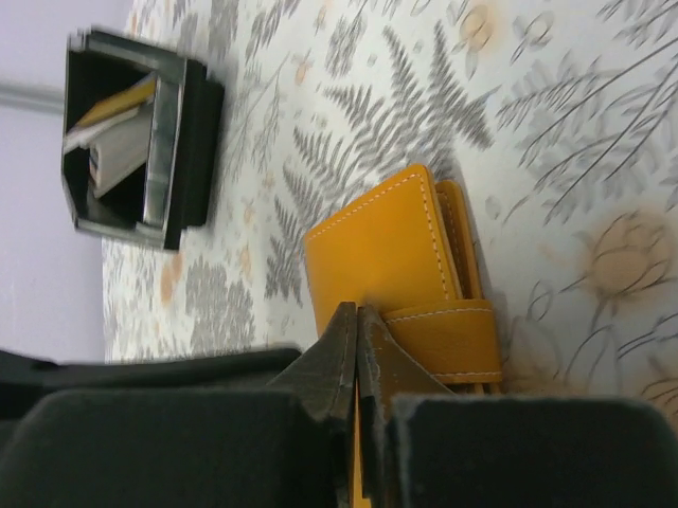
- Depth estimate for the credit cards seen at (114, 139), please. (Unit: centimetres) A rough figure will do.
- 34 centimetres
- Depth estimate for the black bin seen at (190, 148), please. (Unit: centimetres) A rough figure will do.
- 29 centimetres
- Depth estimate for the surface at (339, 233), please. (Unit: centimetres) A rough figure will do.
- 16 centimetres
